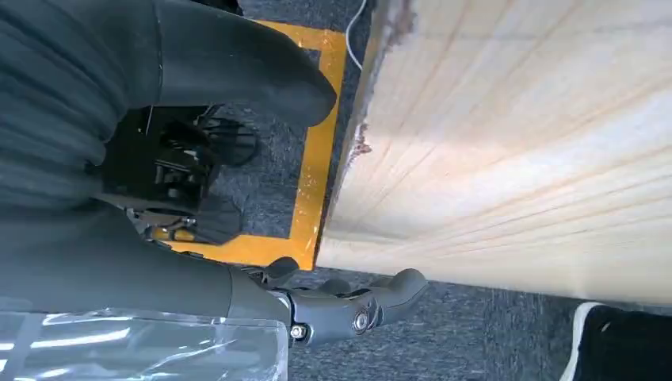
The spot at (227, 209) has a depth from the camera of 678 millimetres.
The range from the camera to the spot at (287, 20) is 804 millimetres.
Comparing the spot at (635, 333) and the spot at (464, 360), the smaller distance from the camera belongs to the spot at (635, 333).
The z-distance from the camera to the spot at (180, 145) is 301 millimetres.
The spot at (615, 326) appears at a camera distance of 584 millimetres.
The distance between the lens and the spot at (359, 170) is 80 millimetres.
